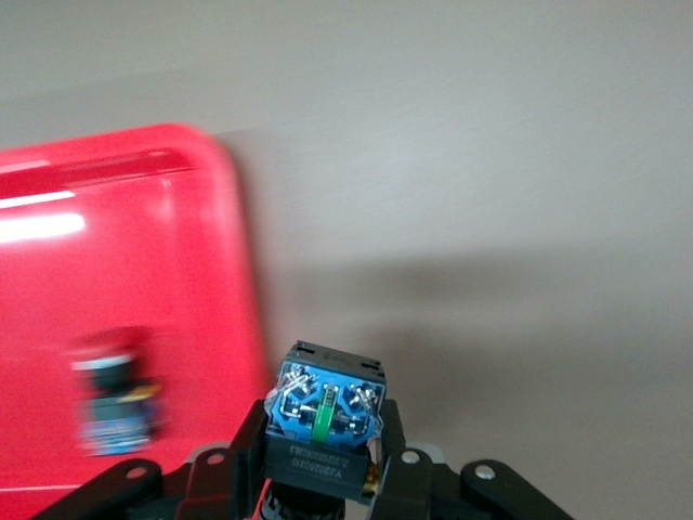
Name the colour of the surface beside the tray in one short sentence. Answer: The surface is grey.
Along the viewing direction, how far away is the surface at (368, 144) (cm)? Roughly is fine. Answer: The camera is 26 centimetres from the surface at (368, 144).
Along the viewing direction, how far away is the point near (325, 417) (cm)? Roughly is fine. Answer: 13 centimetres, roughly.
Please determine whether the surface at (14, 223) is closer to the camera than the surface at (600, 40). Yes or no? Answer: no
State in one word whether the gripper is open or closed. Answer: Closed
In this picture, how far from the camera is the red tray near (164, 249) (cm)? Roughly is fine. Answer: Looks like 28 centimetres.
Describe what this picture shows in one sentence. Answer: A black gripper holds a small part with a see-through blue section, next to a shiny red tray with another small, blurry part in it, on a plain grey surface.
